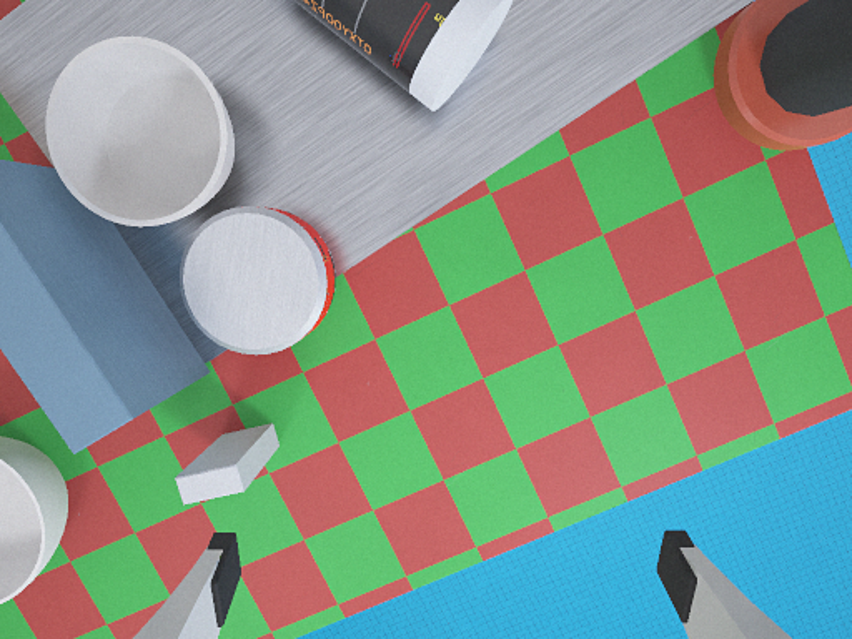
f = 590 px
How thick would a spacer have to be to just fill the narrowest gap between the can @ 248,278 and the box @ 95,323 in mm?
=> 23
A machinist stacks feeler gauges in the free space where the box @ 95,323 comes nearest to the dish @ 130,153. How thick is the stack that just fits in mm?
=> 10
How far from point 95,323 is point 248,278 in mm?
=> 79
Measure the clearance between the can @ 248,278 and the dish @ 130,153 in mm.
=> 8
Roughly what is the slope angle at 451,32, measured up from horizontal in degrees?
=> 10
